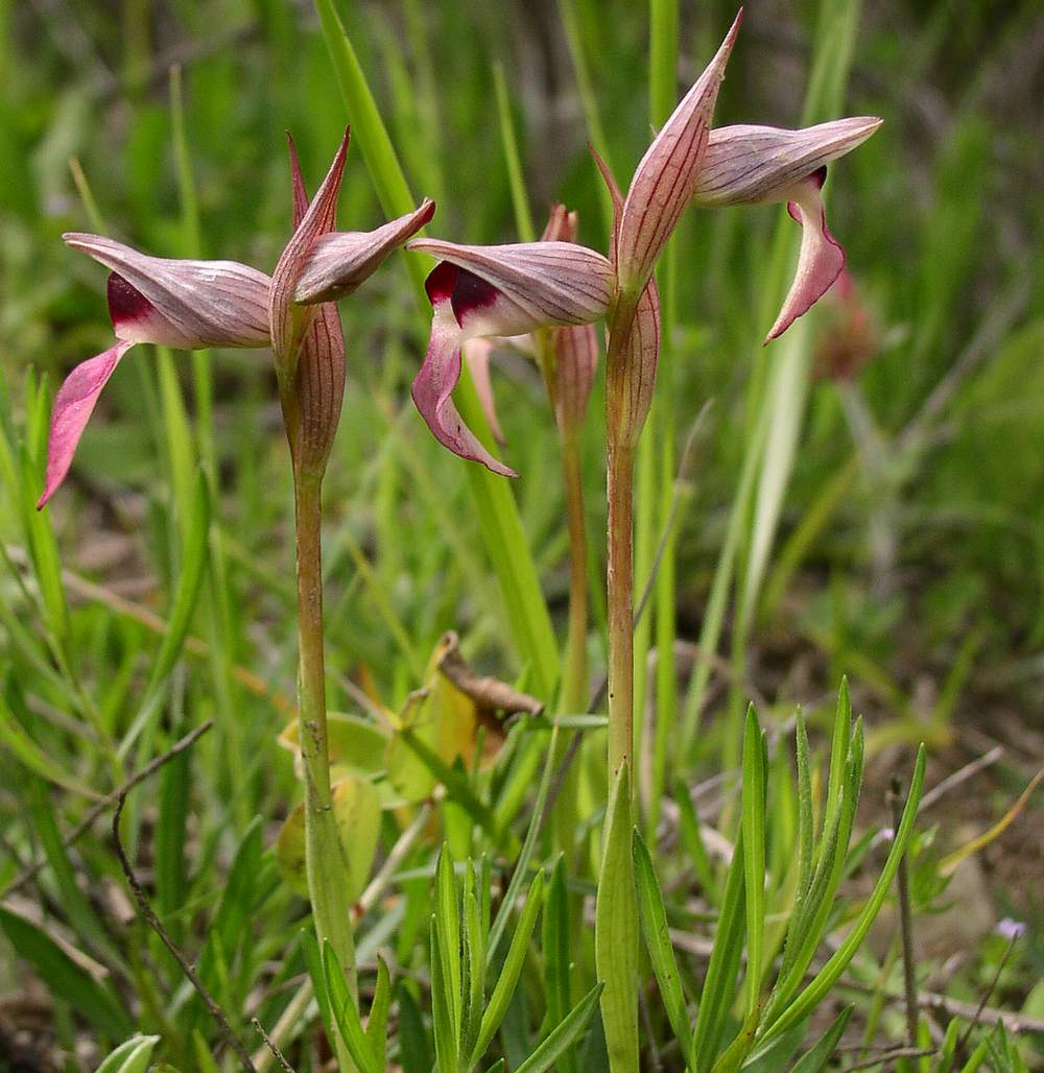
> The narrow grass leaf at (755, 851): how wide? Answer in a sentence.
Edge to edge, the narrow grass leaf at (755, 851) spans 0.3 cm.
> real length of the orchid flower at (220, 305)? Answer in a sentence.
Measured end to end, the orchid flower at (220, 305) is approximately 5.9 cm.
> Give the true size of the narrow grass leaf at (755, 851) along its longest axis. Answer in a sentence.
In the real world, the longest dimension of the narrow grass leaf at (755, 851) is about 4.5 cm.
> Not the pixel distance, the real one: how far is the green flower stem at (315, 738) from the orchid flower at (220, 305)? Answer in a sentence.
The vector from the green flower stem at (315, 738) to the orchid flower at (220, 305) has a length of 6.6 cm.
